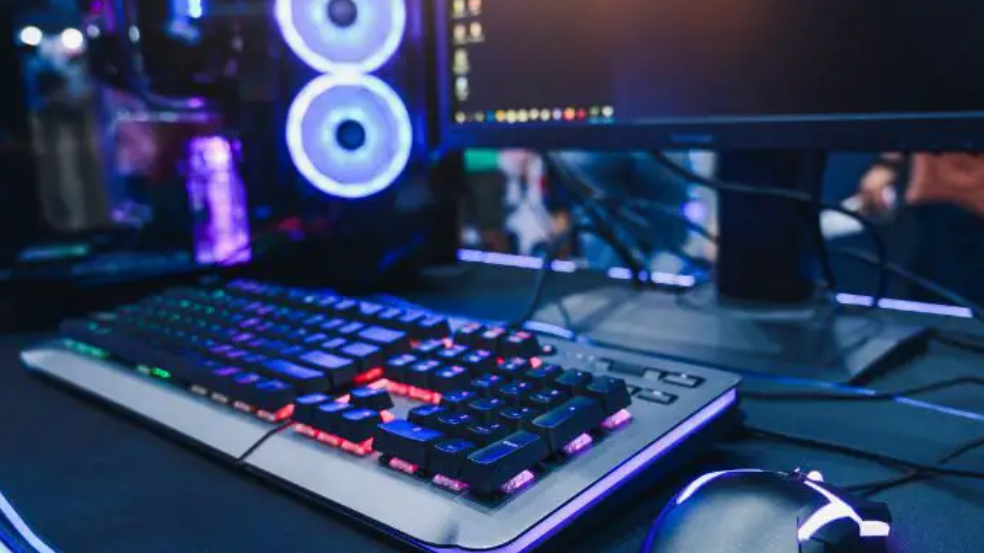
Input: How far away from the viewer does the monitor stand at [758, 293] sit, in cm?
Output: 89.0
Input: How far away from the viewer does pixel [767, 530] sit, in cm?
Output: 43.9
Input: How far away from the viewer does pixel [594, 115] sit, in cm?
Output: 88.7
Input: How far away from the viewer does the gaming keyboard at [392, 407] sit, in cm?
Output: 61.2
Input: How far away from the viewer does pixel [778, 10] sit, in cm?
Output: 78.6
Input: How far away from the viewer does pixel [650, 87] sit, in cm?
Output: 85.2
